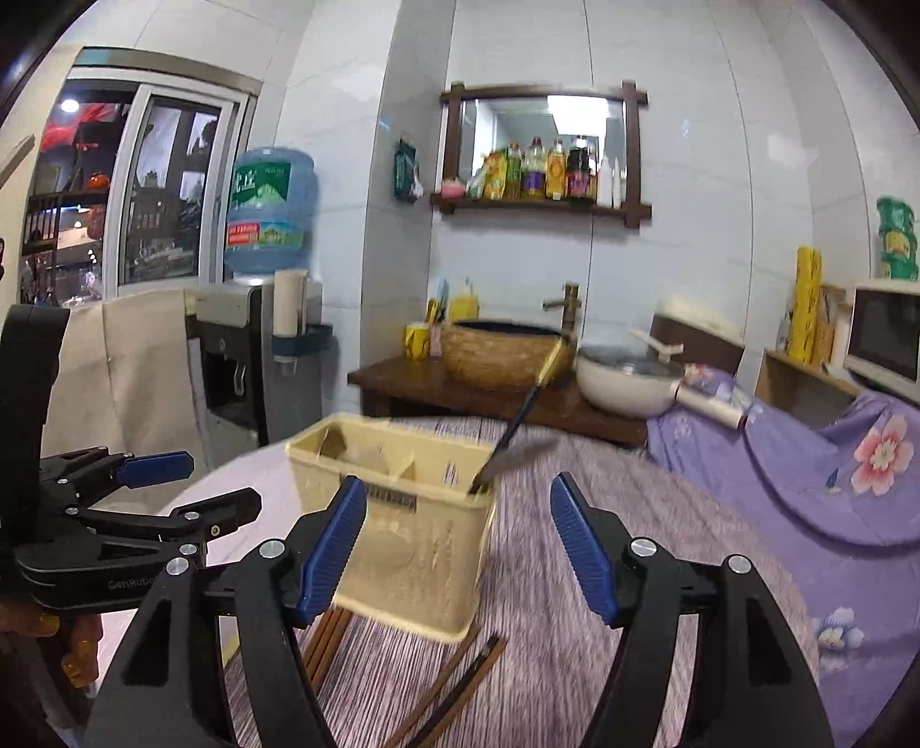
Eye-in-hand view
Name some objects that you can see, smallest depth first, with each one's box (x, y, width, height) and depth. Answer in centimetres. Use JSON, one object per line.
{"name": "wooden chopstick", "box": [311, 610, 41, 84], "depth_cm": 20.1}
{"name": "beige plastic utensil holder", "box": [286, 414, 210, 229], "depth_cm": 20.9}
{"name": "white frying pan", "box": [575, 331, 171, 98], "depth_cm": 71.6}
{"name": "blue water jug", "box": [224, 147, 93, 129], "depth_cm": 77.0}
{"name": "brown woven basin", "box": [442, 320, 131, 68], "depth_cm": 83.0}
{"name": "water dispenser", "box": [196, 276, 136, 191], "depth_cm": 85.8}
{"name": "wood framed mirror", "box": [431, 81, 220, 149], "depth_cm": 106.4}
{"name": "yellow cup", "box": [404, 322, 27, 38], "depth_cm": 117.1}

